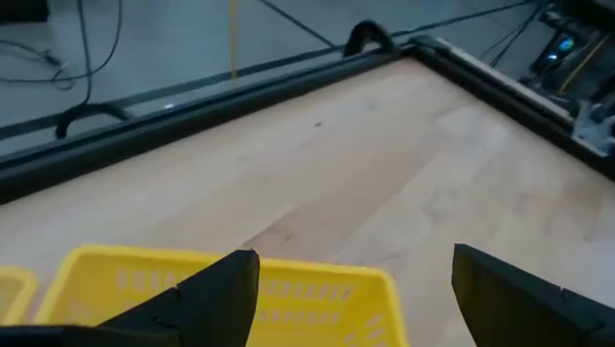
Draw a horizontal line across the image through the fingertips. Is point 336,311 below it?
Yes.
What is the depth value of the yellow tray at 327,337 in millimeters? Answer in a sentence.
From where the picture was taken, the yellow tray at 327,337 is about 207 millimetres away.
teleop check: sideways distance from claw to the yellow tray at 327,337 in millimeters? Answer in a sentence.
The lateral move that lines the hand up with the yellow tray at 327,337 is 7 millimetres left.
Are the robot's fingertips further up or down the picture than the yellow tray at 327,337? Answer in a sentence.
In the picture, the robot's fingertips appear further up.
